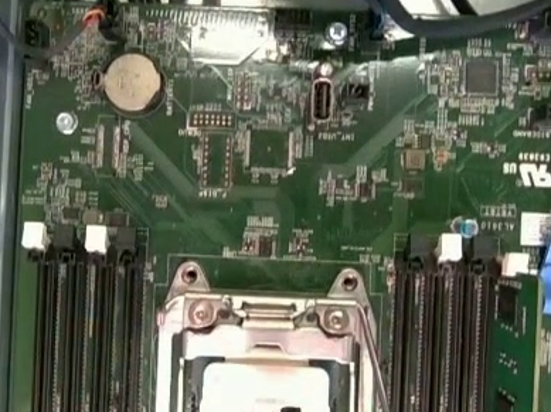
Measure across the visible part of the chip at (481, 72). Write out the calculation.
Real size: about 1.3 cm
Endpoints: (481, 58), (481, 95)
Apparent size = 95 - 58 = 37 px
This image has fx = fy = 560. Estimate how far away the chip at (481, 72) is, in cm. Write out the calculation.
Depth = focal length * real size / apparent size = 560 * 1.3 / 37 = 19.7 cm
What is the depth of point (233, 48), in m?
0.200
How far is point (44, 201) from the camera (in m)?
0.199
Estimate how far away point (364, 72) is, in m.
0.199
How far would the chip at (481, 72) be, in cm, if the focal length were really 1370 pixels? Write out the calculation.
Depth = focal length * real size / apparent size = 1370 * 1.3 / 37 = 48.1 cm
